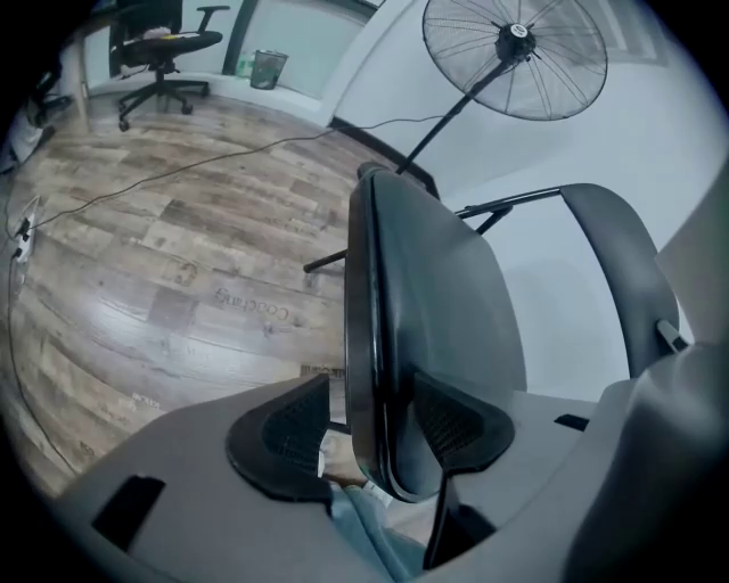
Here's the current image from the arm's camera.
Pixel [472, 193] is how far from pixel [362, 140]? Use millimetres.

It's about 857 mm.

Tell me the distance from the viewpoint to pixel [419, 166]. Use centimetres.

About 118.4 cm.

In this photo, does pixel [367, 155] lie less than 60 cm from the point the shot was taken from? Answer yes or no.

No.

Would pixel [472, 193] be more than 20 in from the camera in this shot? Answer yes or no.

Yes.

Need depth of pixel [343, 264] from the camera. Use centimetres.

Approximately 61.8 cm.

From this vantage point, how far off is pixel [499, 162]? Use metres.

It's roughly 0.735 m from the lens.

